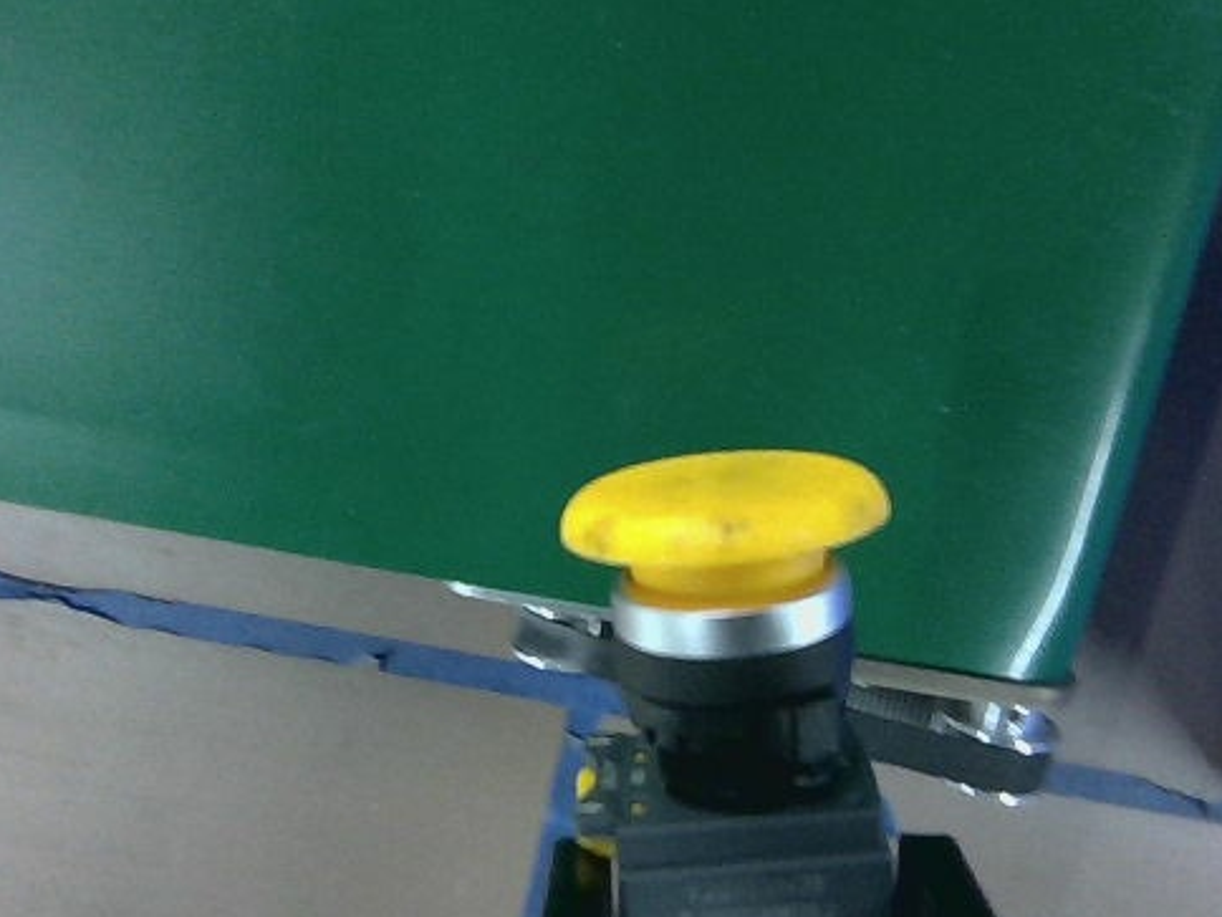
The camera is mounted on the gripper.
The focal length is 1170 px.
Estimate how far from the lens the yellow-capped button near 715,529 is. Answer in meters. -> 0.144 m
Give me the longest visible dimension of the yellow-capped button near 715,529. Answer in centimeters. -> 4.3 cm
